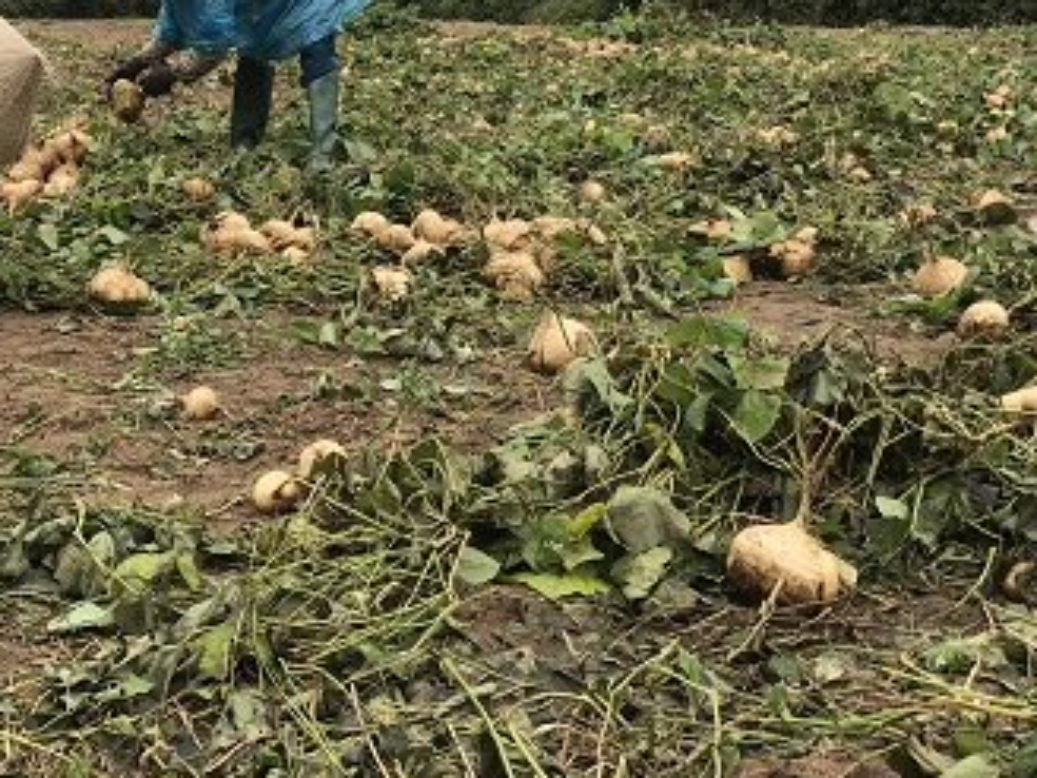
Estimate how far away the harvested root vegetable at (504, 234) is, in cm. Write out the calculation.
Edges: (482, 230), (531, 230)
Real span: about 15.4 cm
Span in the image = 531 - 482 = 49 px
Focal length: about 1520 px
Depth = focal length * real span / span in the image = 1520 * 15.4 / 49 = 477.7 cm
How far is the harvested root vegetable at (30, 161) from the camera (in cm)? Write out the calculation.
Edges: (42, 142), (12, 179)
Real span: about 18.6 cm
Span in the image = sqrt((42 - 12)^2 + (179 - 142)^2) = 48 px
Depth = focal length * real span / span in the image = 1520 * 18.6 / 48 = 589.0 cm
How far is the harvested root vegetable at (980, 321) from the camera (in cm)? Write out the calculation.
Edges: (957, 321), (1010, 321)
Real span: about 12.6 cm
Span in the image = 1010 - 957 = 53 px
Depth = focal length * real span / span in the image = 1520 * 12.6 / 53 = 361.4 cm
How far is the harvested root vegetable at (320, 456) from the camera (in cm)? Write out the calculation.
Edges: (296, 474), (343, 445)
Real span: about 10.6 cm
Span in the image = sqrt((343 - 296)^2 + (474 - 445)^2) = 55 px
Depth = focal length * real span / span in the image = 1520 * 10.6 / 55 = 292.9 cm
